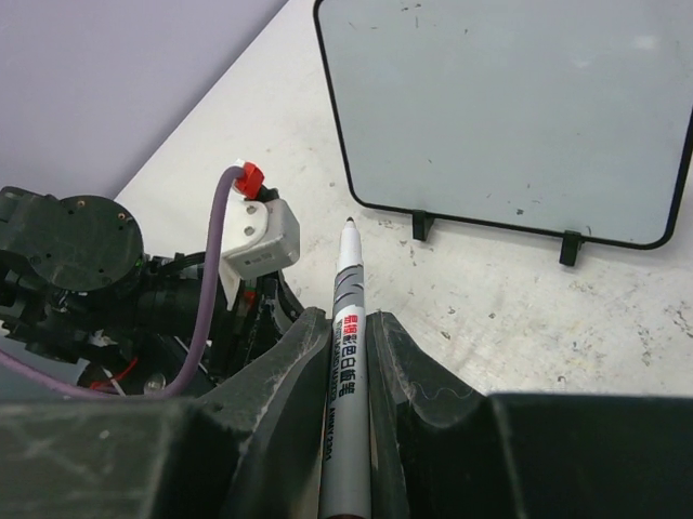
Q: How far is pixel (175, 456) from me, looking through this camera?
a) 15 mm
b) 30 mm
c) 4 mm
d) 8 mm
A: b
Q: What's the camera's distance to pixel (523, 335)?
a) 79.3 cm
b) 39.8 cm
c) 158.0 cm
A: b
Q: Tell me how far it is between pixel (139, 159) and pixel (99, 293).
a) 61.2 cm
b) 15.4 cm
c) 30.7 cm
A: a
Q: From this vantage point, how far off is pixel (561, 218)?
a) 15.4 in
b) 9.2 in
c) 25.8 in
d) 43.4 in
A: a
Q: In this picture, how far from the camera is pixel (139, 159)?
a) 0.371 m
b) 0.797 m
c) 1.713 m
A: b
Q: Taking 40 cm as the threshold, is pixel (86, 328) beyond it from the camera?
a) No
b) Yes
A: a
